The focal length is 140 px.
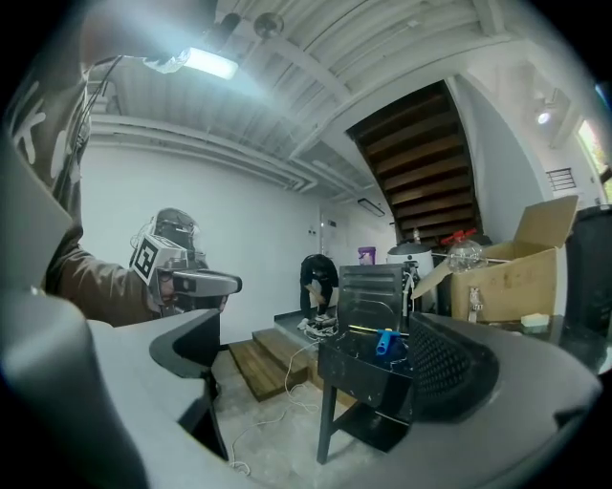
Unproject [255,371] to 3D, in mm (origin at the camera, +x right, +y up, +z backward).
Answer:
(-493, -1246, -1081)

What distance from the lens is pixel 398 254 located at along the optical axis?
1.467 m

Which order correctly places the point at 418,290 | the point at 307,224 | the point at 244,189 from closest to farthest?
1. the point at 418,290
2. the point at 244,189
3. the point at 307,224

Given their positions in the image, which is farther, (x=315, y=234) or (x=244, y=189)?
(x=315, y=234)

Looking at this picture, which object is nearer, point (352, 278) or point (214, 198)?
point (352, 278)

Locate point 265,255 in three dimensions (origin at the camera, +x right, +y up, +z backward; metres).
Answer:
(-0.624, -0.196, -2.125)

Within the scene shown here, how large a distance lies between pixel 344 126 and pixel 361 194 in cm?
179.8

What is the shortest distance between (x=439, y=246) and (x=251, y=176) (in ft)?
10.759

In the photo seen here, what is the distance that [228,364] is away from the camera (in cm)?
122.0

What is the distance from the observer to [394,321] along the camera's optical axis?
2.563 ft

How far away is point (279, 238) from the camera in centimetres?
232.5

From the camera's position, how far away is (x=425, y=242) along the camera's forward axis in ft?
7.089

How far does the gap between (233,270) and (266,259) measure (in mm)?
507

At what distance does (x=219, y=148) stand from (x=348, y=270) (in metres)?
2.079

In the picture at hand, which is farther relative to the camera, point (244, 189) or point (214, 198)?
point (244, 189)

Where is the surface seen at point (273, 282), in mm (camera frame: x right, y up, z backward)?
(-518, -611, -2144)

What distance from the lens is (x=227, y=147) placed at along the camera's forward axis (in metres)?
1.564

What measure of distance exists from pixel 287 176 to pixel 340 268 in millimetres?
1713

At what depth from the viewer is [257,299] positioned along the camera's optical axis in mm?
1945

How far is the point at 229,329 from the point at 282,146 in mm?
2705

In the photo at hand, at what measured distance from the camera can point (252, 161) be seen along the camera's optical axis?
70.75 inches

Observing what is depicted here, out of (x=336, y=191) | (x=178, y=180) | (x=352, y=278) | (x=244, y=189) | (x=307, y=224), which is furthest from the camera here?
(x=336, y=191)

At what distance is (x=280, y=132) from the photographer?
166.8 centimetres
